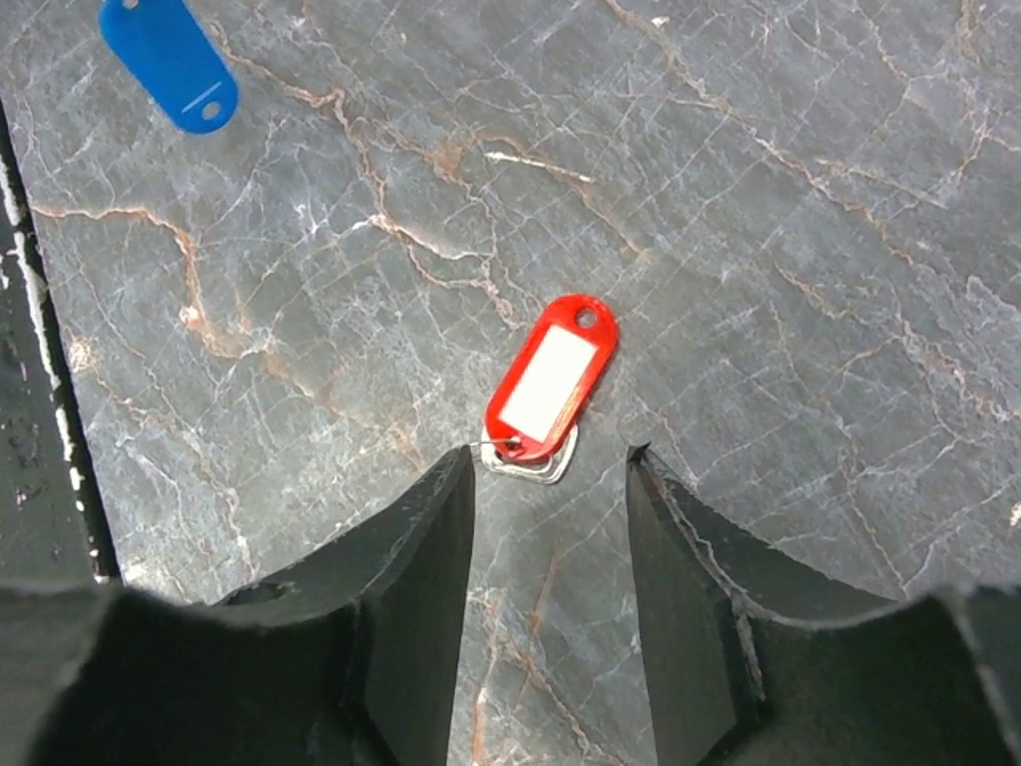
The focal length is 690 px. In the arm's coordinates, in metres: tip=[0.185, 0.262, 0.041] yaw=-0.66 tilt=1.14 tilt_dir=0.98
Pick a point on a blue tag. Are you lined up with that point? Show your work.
Blue tag: pixel (158, 47)
Where the gripper would land if it went straight down: (567, 480)
Error right in the image ≈ -0.103 m
Error up in the image ≈ 0.110 m
Image right, in the arm's axes = (cos(yaw), sin(yaw)) = (cos(-0.66), sin(-0.66)) = (0.790, -0.613)
Image up, in the arm's axes = (-sin(yaw), cos(yaw)) = (0.613, 0.790)
Move = error right × image right + error up × image up = -0.103 × (0.790, -0.613) + 0.110 × (0.613, 0.790) = (-0.014, 0.150) m
Goal = tip + move = (0.185, 0.262) + (-0.014, 0.150) = (0.171, 0.412) m
Distance to move = √((-0.014)² + 0.150²) = 0.151 m
Lined up (within 0.02 m)? 0.151 ≥ 0.02, so no
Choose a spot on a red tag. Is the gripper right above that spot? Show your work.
Red tag: pixel (562, 359)
Where the gripper would land if it went straight down: (567, 480)
Error right in the image ≈ -0.001 m
Error up in the image ≈ 0.031 m
Image right, in the arm's axes = (cos(yaw), sin(yaw)) = (cos(-0.66), sin(-0.66)) = (0.790, -0.613)
Image up, in the arm's axes = (-sin(yaw), cos(yaw)) = (0.613, 0.790)
Move = error right × image right + error up × image up = -0.001 × (0.790, -0.613) + 0.031 × (0.613, 0.790) = (0.018, 0.025) m
Goal = tip + move = (0.185, 0.262) + (0.018, 0.025) = (0.203, 0.287) m
Distance to move = √(0.018² + 0.025²) = 0.031 m
Lined up (within 0.02 m)? 0.031 ≥ 0.02, so no
